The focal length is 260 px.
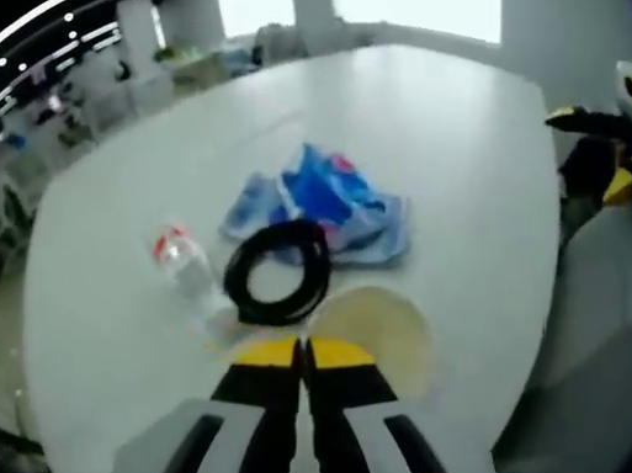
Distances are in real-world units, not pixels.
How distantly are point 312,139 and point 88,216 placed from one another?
1.570ft

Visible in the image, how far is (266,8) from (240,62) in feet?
4.171

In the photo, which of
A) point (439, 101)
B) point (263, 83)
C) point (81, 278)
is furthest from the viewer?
point (263, 83)

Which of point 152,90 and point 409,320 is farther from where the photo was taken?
point 152,90

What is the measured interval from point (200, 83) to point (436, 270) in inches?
155.48

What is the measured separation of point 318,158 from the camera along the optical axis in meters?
0.306

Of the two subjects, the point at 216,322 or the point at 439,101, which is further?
the point at 439,101

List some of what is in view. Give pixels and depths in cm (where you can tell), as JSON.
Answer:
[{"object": "black cable coil", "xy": [279, 272]}, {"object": "white table", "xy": [461, 125], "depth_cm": 48.8}, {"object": "translucent plastic cup", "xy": [384, 333], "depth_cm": 11.8}, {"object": "red cap", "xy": [179, 258], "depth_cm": 22.5}]

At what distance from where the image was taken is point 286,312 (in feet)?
0.720

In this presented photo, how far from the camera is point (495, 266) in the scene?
0.245 m

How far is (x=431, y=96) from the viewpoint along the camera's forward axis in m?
0.628

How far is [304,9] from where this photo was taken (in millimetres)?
2245

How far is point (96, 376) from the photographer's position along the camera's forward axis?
176 millimetres

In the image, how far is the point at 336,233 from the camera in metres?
0.249

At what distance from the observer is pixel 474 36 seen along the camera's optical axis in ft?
4.639

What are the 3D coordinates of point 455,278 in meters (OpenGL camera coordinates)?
(0.145, -0.045, -0.243)

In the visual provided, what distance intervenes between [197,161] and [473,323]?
1.649ft

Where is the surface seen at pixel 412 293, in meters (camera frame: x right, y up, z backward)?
(0.093, -0.055, -0.238)
